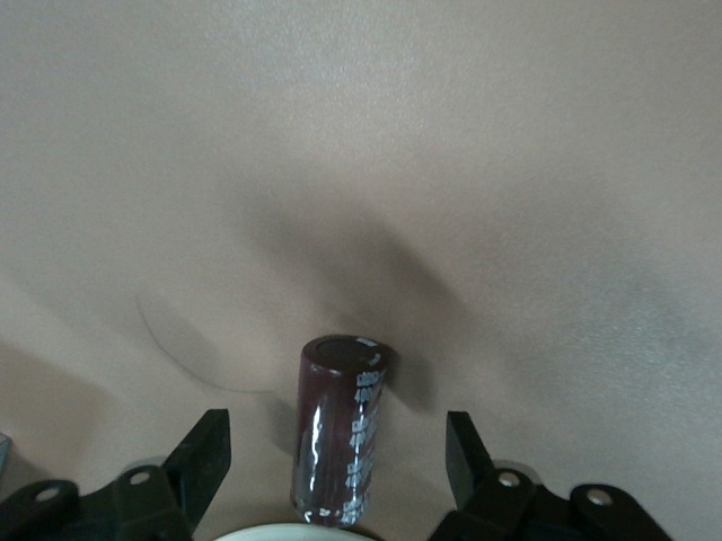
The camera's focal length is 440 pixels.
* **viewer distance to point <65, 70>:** 0.151 m
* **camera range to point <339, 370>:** 0.139 m
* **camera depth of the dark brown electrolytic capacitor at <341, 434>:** 0.144 m
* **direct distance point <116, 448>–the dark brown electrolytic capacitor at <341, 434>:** 0.113 m
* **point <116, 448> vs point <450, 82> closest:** point <450, 82>
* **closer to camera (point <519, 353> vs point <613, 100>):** point <613, 100>
